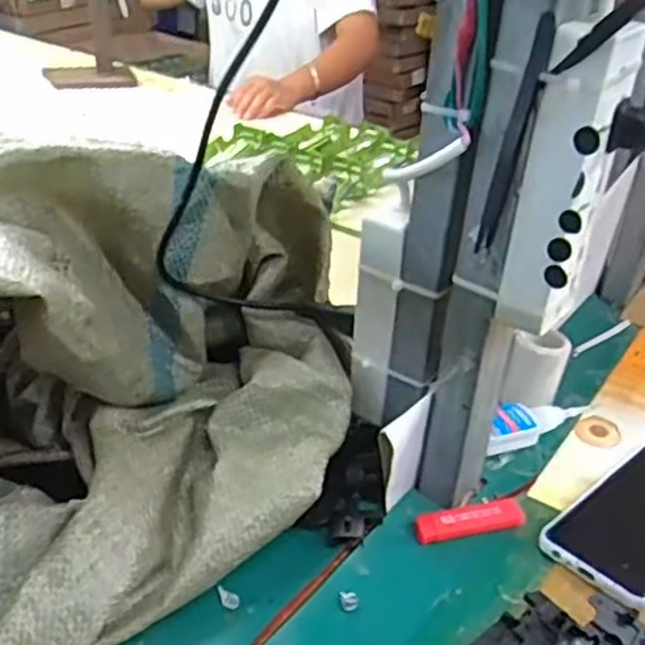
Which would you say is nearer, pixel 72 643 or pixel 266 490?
pixel 72 643

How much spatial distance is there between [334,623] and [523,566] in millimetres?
132

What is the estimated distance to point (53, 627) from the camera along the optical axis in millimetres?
409

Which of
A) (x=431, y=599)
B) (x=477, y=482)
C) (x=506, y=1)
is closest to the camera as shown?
(x=506, y=1)

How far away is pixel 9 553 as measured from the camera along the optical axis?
43.7cm

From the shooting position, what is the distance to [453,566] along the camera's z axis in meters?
0.506

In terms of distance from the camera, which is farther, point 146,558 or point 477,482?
point 477,482

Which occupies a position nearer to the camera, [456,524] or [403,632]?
[403,632]

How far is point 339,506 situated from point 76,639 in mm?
198

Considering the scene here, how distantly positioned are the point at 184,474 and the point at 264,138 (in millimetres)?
632

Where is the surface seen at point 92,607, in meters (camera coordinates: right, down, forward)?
(-0.125, 0.155, 0.420)

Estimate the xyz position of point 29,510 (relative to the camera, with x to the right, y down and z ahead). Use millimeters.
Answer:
(-169, 108, 448)

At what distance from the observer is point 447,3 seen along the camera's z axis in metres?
0.420

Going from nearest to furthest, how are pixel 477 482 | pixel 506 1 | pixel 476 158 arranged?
pixel 506 1 < pixel 476 158 < pixel 477 482

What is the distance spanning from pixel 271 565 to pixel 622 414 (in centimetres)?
33.2

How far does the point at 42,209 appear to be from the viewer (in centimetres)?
51.1

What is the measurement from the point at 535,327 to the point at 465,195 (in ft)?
0.279

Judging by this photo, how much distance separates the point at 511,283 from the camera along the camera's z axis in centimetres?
45.4

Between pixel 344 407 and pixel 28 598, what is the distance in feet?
0.747

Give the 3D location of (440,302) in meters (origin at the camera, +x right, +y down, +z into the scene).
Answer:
(0.073, -0.012, 0.496)

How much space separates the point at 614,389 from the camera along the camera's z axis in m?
0.697

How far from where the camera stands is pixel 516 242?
444 mm

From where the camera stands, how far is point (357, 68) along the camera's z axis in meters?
1.334
